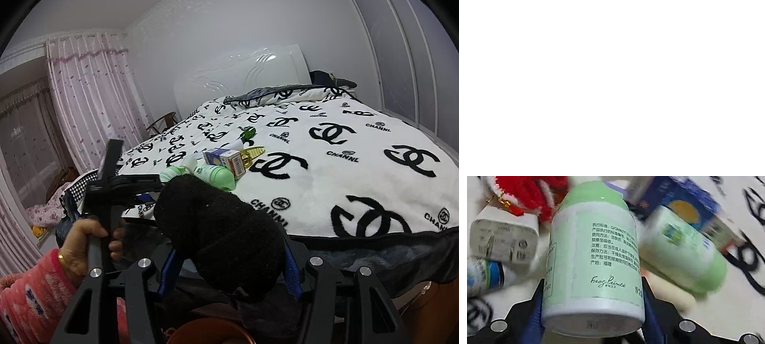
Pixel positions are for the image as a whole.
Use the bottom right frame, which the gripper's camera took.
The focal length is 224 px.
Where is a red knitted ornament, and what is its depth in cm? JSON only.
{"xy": [531, 183], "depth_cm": 14.7}
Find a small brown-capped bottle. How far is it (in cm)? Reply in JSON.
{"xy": [477, 276], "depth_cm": 11.2}
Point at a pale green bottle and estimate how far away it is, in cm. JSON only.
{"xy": [593, 256], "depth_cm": 9.4}
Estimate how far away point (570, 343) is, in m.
0.121
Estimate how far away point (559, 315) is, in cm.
8.3
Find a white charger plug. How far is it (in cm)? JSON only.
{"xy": [504, 238], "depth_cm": 11.8}
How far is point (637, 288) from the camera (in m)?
0.094
